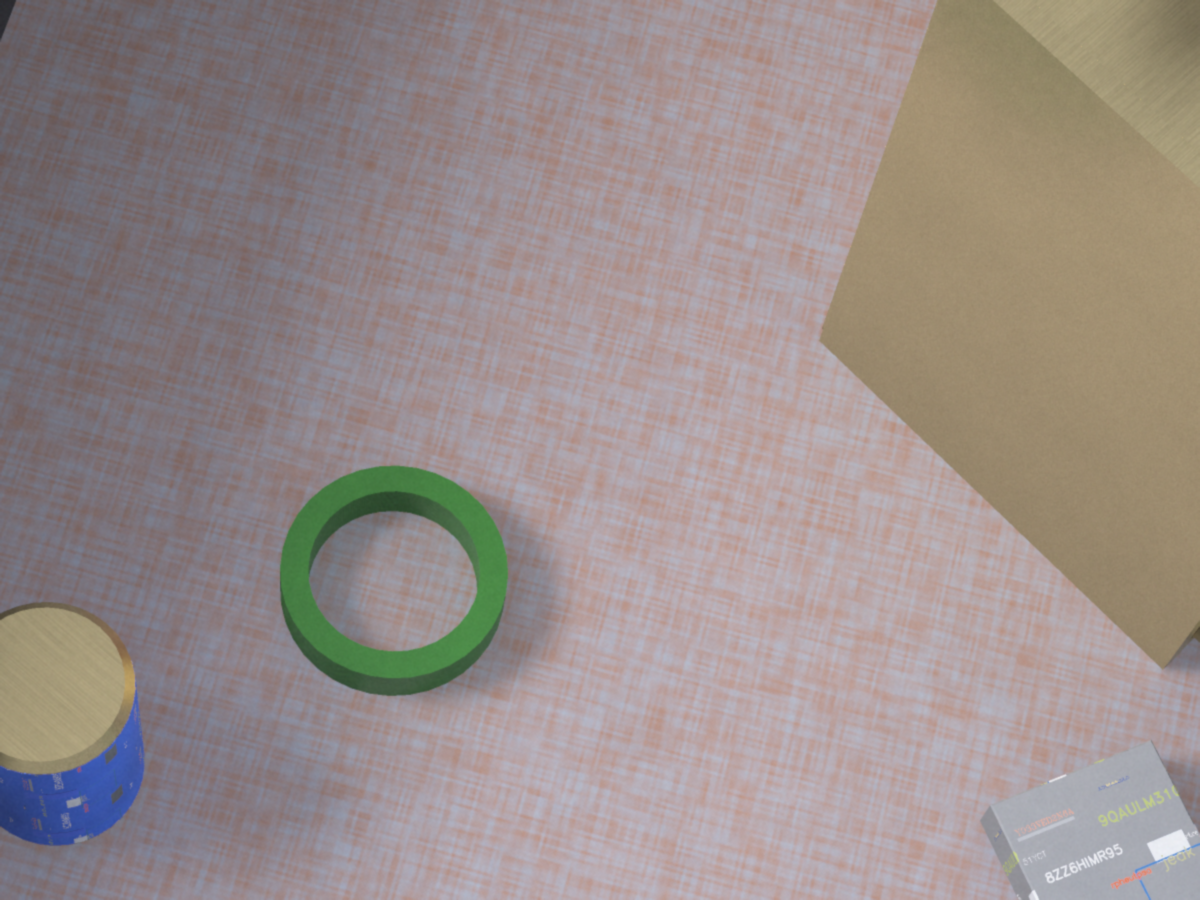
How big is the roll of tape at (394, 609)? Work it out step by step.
Actual size ≈ 10.4 cm
Edge pixels: (394, 466), (394, 695)
Size in pixels = 695 - 466 = 229 px
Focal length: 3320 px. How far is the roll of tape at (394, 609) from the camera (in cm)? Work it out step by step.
Depth = focal length × actual size / size in pixels = 3320 × 10.4 / 229 = 150.8 cm
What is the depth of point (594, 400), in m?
1.536
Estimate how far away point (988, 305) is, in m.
1.407
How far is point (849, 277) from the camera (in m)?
1.491
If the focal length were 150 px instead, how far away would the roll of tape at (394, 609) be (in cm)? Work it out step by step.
Depth = focal length × actual size / size in pixels = 150 × 10.4 / 229 = 6.8 cm
